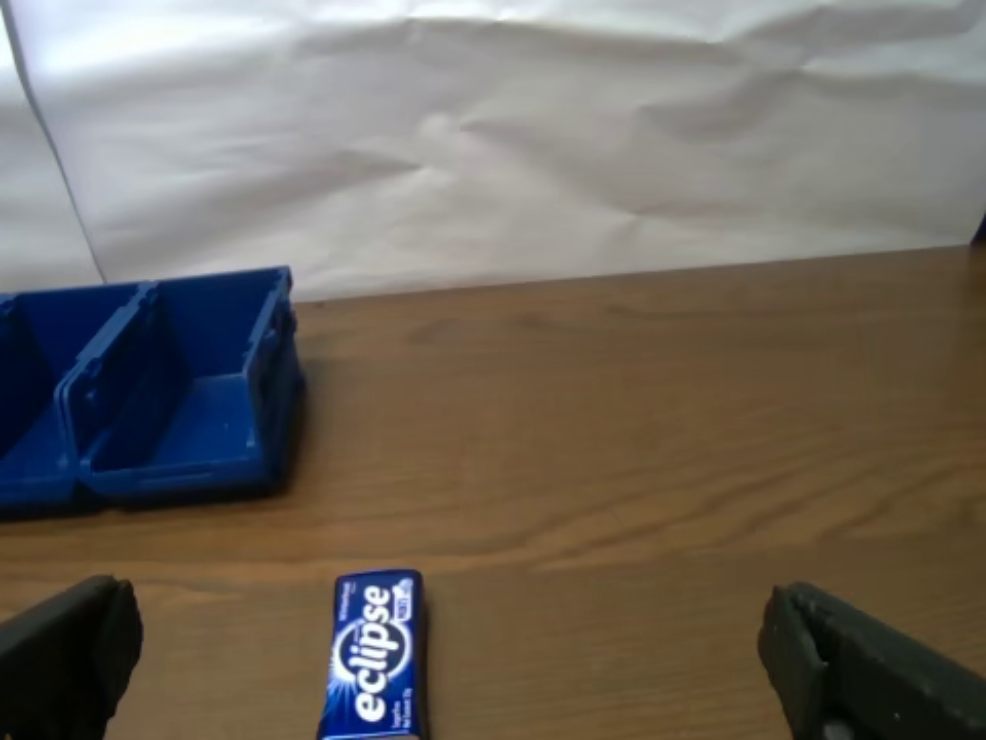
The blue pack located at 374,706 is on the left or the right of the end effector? Left
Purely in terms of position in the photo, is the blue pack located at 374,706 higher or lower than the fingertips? Lower
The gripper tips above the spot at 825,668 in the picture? Yes
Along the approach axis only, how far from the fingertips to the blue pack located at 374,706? 8.2 centimeters
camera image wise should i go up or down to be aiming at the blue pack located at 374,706 Down
